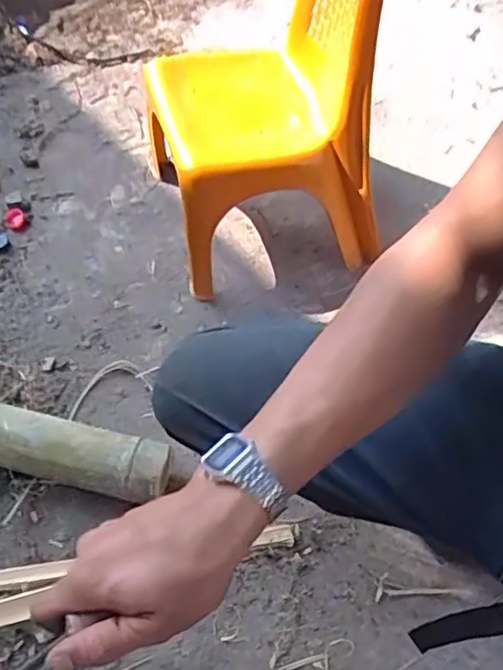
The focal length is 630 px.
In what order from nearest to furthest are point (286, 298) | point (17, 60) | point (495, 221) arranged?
point (495, 221) → point (286, 298) → point (17, 60)

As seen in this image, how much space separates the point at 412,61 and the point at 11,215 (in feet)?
2.64

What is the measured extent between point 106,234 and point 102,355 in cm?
24.2

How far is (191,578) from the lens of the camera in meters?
0.36

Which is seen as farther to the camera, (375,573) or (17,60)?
(17,60)

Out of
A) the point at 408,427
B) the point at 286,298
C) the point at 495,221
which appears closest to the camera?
the point at 495,221

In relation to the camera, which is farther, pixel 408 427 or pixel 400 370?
pixel 408 427

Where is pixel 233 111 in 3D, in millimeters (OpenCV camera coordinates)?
(-24, -331, 1026)

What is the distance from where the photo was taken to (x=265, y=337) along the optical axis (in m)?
0.62

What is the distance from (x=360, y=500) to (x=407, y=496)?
5.5 cm

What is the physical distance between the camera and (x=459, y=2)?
1.42 meters

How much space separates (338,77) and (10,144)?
2.042 ft

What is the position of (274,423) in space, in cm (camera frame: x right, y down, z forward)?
(1.6, 5.8, 40.4)

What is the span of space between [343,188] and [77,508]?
58.5 cm

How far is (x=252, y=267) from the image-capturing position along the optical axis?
1.04 meters

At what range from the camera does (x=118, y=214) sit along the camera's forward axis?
1115 mm

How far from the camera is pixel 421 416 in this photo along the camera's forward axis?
0.51 m

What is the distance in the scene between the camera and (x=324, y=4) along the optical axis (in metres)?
0.93

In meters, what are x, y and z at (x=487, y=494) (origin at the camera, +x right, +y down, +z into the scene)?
(0.191, 0.129, 0.489)

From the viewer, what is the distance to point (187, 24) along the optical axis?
141.4 cm

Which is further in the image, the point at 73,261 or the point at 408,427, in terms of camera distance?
the point at 73,261

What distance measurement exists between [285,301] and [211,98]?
0.32 m

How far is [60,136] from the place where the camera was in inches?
47.80
